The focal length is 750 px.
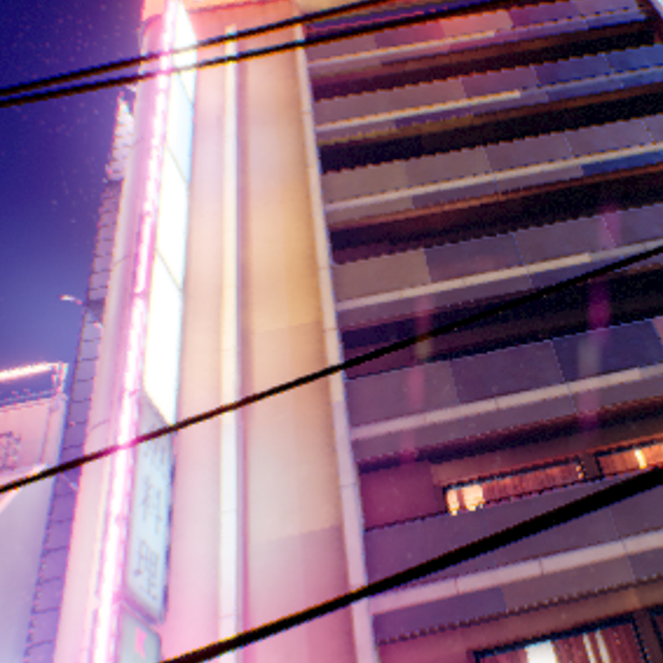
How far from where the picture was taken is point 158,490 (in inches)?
504

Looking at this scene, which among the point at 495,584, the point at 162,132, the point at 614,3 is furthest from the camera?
the point at 614,3

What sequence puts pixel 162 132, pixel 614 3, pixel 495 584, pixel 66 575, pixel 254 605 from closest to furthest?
pixel 495 584
pixel 254 605
pixel 66 575
pixel 162 132
pixel 614 3

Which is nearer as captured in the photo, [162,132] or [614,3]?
[162,132]

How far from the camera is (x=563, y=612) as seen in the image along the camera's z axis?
11.8 m

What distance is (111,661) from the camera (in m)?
10.3

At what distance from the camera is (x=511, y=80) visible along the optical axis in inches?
771

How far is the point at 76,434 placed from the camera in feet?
57.1

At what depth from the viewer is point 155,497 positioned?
12659mm

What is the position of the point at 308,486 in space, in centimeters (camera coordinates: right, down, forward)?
(-31, 265, 1321)

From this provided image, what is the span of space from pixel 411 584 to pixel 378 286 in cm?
644

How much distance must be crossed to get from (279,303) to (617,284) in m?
7.24

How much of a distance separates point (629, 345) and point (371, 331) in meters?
5.46

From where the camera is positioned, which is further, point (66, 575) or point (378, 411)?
point (66, 575)

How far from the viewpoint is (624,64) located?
19141 mm

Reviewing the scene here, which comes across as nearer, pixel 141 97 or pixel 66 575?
pixel 66 575

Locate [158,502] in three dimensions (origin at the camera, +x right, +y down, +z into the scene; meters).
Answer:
(-2.61, 2.71, 12.71)

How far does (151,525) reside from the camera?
40.1 ft

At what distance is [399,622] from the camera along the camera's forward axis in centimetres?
1109

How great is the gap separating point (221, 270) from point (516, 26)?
37.6 ft

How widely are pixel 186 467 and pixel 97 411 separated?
2.55 meters

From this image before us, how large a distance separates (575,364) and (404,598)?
524cm

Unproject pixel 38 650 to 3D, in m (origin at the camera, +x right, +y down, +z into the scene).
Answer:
(-4.87, 5.52, 14.25)
